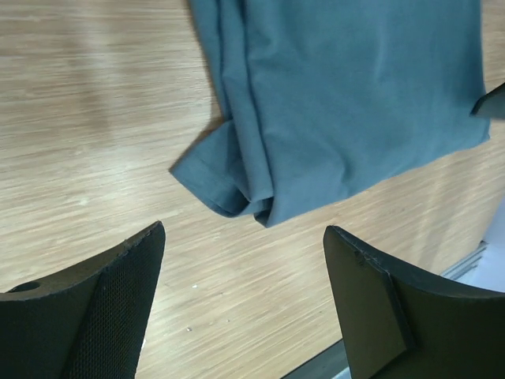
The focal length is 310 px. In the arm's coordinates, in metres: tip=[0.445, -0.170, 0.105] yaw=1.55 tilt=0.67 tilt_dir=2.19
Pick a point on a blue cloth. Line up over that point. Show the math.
Blue cloth: at (342, 94)
Spot straight below the gripper: (178, 165)
Error right in the picture ≈ 0.111 m
Error up in the picture ≈ 0.043 m
Picture right, in the arm's axes = (cos(yaw), sin(yaw)) = (cos(1.55), sin(1.55)) = (0.021, 1.000)
Picture up, in the arm's axes = (-sin(yaw), cos(yaw)) = (-1.000, 0.021)
Move = error right × picture right + error up × picture up = 0.111 × (0.021, 1.000) + 0.043 × (-1.000, 0.021) = (-0.041, 0.112) m
Target = tip + move = (0.445, -0.170) + (-0.041, 0.112) = (0.404, -0.058) m
Length of the move = √((-0.041)² + 0.112²) = 0.119 m
Lined up already (within 0.02 m)? 0.119 ≥ 0.02, so no
